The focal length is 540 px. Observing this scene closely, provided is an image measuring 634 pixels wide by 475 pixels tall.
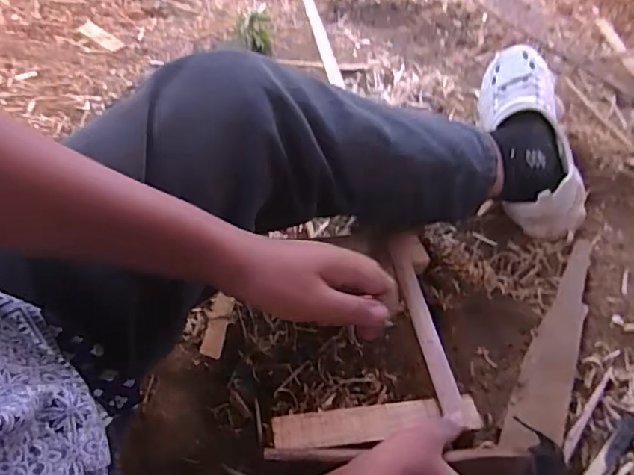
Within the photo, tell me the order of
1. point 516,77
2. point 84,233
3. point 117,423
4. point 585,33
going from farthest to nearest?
1. point 585,33
2. point 516,77
3. point 117,423
4. point 84,233

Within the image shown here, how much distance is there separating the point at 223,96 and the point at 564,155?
48.1 cm

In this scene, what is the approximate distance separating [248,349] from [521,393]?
12.09 inches

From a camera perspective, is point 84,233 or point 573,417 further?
point 573,417

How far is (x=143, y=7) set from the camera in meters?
1.108

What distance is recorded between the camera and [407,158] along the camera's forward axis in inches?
22.46

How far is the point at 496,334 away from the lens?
2.234 ft

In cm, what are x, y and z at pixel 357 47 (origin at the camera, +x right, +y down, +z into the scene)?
(9.5, -44.8, 128.8)

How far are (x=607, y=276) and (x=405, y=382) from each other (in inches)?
12.36

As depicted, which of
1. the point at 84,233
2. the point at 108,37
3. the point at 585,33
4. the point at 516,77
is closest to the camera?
the point at 84,233

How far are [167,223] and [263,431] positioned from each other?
1.005 ft

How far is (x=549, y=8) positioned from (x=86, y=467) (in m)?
1.308

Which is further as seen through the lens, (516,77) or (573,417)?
(516,77)

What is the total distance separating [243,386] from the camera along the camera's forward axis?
597 mm

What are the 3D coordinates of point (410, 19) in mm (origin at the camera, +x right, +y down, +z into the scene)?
(231, -540, 1362)

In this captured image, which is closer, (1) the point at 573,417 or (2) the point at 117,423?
(2) the point at 117,423

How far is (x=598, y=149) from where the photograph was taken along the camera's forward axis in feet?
2.765

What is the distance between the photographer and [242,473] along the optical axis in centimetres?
54.7

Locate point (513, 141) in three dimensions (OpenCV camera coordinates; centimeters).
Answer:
(25.5, -12.5, 72.3)

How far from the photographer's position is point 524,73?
798 millimetres

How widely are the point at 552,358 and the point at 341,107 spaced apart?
0.369 meters

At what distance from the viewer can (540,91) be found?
2.517ft

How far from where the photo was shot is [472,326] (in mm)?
688
